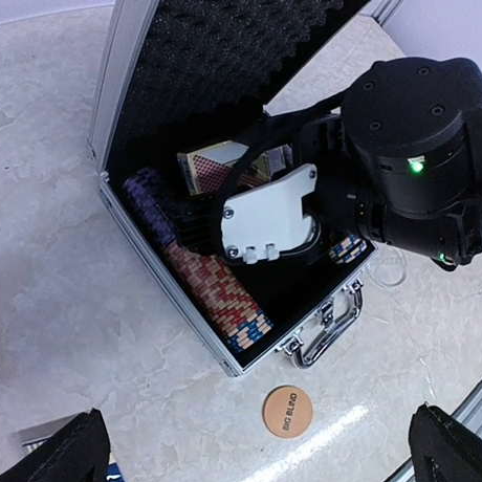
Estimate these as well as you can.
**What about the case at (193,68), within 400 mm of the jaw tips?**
yes

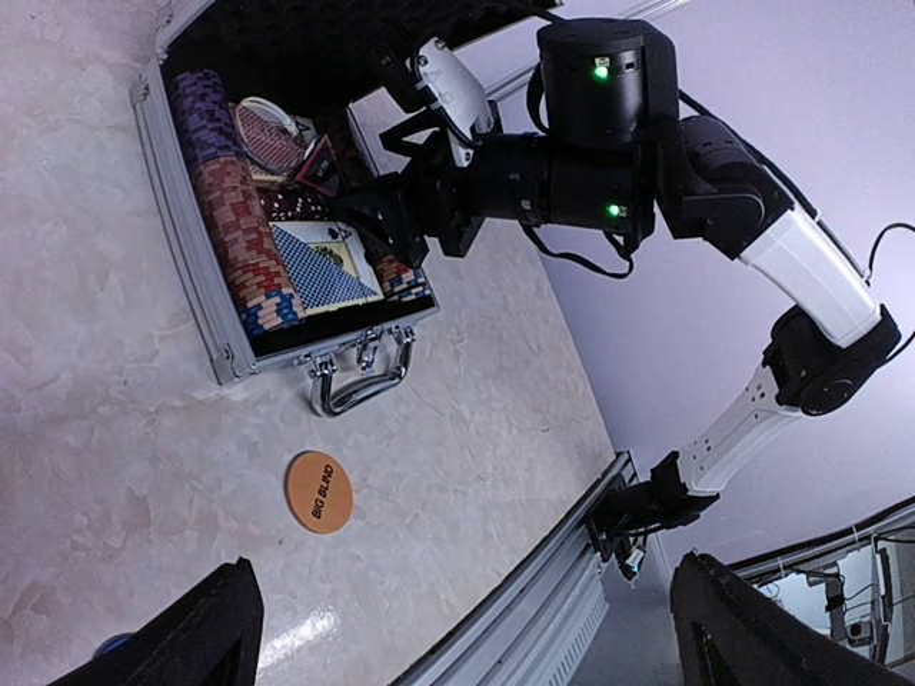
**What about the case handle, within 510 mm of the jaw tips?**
yes

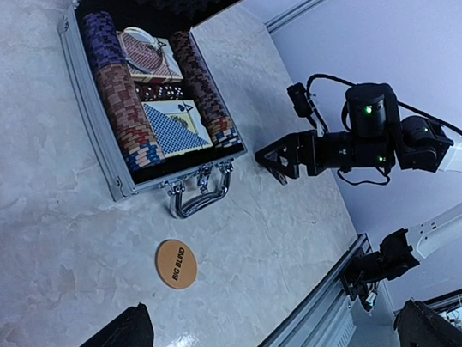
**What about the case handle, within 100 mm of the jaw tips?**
no

